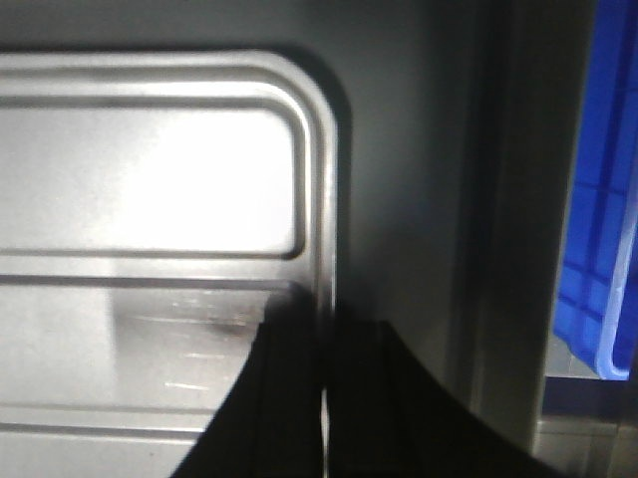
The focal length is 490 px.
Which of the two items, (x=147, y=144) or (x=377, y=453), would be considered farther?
(x=147, y=144)

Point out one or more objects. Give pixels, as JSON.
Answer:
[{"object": "blue box", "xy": [608, 198]}]

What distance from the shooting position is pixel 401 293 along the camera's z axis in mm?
131

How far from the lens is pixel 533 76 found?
0.10m

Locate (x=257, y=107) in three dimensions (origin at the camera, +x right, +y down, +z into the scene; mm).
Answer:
(-14, -27, 116)

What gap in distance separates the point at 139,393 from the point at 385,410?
85 millimetres

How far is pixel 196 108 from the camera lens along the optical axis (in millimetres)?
117

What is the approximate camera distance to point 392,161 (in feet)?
0.40

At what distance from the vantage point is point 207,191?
122 mm

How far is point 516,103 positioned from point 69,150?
0.343 feet

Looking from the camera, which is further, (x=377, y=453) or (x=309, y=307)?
(x=309, y=307)

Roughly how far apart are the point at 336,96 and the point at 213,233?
4.6 cm

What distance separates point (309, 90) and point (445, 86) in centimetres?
3.3

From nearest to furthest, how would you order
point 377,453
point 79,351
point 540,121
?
point 377,453 < point 540,121 < point 79,351

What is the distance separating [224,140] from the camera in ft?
0.39

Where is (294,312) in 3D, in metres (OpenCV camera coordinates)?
(-0.006, 0.023, 0.126)

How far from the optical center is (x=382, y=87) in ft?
0.38

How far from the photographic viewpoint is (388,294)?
0.13 metres
